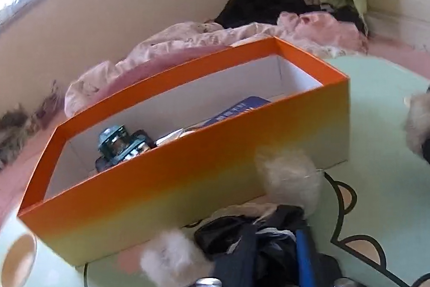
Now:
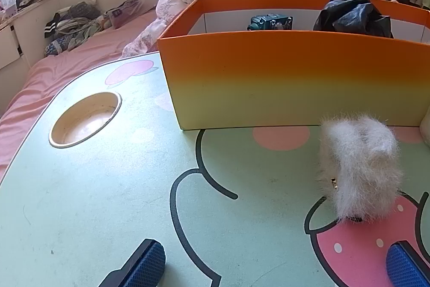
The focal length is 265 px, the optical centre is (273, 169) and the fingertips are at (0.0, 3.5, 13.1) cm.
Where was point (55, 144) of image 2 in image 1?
out of view
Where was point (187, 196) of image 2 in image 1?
out of view
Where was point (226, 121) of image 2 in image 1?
[100, 252]
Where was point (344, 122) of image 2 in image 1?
[147, 250]
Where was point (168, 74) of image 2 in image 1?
[40, 236]
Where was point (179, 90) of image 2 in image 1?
[54, 244]
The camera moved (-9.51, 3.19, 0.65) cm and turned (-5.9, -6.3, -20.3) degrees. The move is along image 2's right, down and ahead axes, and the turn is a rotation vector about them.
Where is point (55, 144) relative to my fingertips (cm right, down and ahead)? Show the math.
Same point in image 1: out of view, so can't triangulate
Depth by eye ≈ 16.9 cm
Right of the camera ≈ -18.8 cm
Down from the camera ≈ -2.2 cm
Offset = (right, down, depth) − fingertips = (-18.8, -2.2, 16.9) − (0.0, 3.5, 13.1) = (-18.8, -5.7, 3.8) cm
Would closing now pinch that exact spot? no
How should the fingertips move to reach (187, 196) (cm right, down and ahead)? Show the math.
Same point in image 1: out of view, so can't triangulate
Depth by eye ≈ 13.8 cm
Right of the camera ≈ -4.7 cm
Down from the camera ≈ 1.4 cm
Offset = (right, down, depth) − fingertips = (-4.7, 1.4, 13.8) − (0.0, 3.5, 13.1) = (-4.7, -2.1, 0.7) cm
Would closing now pinch that exact spot? maybe
